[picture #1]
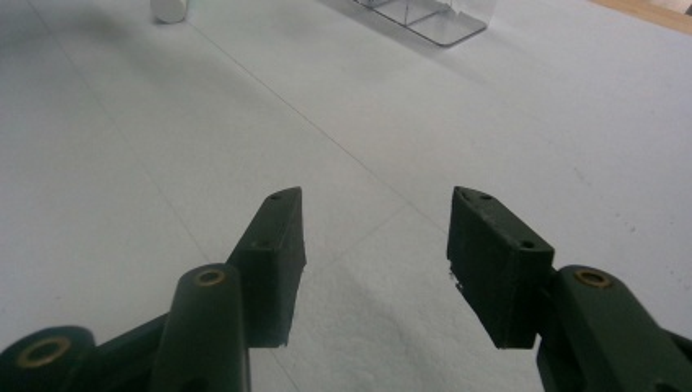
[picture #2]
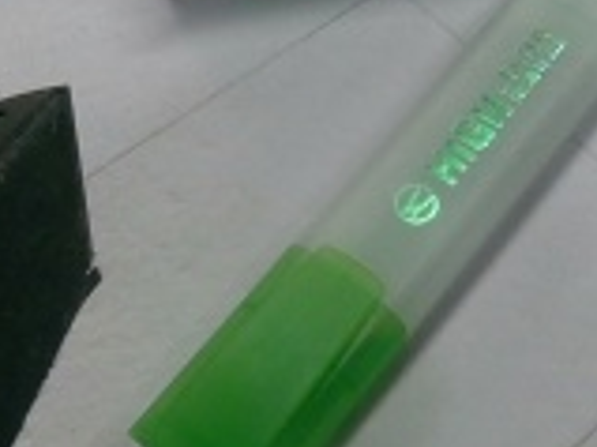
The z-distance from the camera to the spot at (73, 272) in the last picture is 4.1 in.
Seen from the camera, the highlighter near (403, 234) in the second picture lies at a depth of 5.2 in.
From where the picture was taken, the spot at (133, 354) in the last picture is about 5.5 in away.
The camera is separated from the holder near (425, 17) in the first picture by 10.6 in.
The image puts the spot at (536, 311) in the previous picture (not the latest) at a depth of 2.8 in.
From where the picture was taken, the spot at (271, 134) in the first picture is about 8.3 in away.
